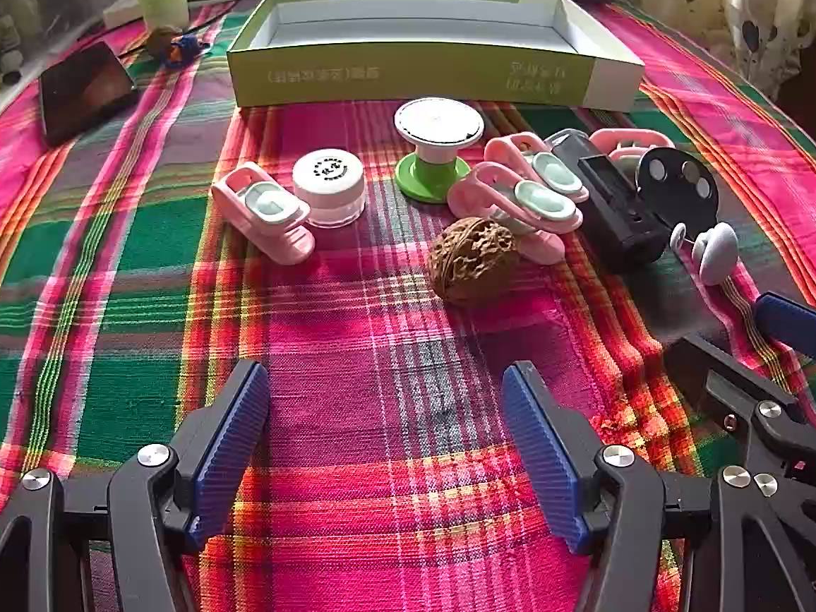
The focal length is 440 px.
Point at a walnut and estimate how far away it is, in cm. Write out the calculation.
Location: (474, 260)
Edge pixels: (429, 269), (517, 250)
Apparent size = sqrt((517 - 429)^2 + (269 - 250)^2) = 90 px
Physical size: about 2.8 cm
Depth = focal length * physical size / apparent size = 440 * 2.8 / 90 = 13.7 cm
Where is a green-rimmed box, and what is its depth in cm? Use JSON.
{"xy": [411, 59], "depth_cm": 20.9}
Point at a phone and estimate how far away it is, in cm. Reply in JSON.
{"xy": [89, 88], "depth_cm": 25.0}
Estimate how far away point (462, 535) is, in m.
0.09
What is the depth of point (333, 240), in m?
0.16
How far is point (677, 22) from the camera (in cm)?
56.8
